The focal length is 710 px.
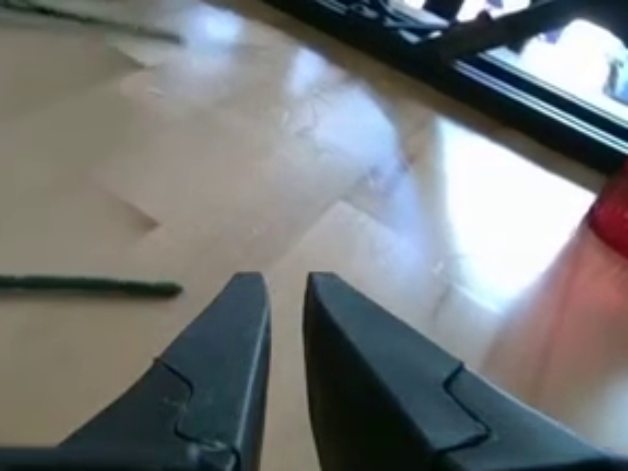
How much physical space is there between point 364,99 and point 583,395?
0.24m

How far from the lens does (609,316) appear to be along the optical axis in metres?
0.38

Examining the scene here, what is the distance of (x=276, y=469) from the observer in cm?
22.6

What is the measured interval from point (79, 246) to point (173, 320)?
0.05 m

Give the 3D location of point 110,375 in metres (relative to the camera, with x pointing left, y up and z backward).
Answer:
(0.067, -0.046, -0.230)

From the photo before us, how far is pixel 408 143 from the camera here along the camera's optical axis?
45.5 cm

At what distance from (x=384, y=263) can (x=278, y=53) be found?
21.7 centimetres

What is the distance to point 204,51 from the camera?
0.46 meters

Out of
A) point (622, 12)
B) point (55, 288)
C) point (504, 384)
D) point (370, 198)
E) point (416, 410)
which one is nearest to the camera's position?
point (416, 410)

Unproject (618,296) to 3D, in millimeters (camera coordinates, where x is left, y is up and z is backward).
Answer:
(-154, -31, -399)

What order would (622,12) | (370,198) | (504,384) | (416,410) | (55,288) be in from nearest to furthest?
(416,410)
(55,288)
(504,384)
(370,198)
(622,12)

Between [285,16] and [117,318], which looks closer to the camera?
[117,318]

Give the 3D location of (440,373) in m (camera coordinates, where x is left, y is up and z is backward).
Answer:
(-0.012, -0.014, -0.077)

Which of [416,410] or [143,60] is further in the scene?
[143,60]

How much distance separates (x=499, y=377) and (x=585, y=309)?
9.1cm

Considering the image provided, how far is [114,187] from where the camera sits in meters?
0.31

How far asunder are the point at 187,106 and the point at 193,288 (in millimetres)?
146

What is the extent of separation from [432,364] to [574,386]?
0.27 m

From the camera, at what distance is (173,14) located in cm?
48.4

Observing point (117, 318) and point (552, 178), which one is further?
point (552, 178)

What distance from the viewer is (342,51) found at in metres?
0.54

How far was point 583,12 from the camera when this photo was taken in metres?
0.48

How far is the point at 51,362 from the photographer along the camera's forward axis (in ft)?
0.73
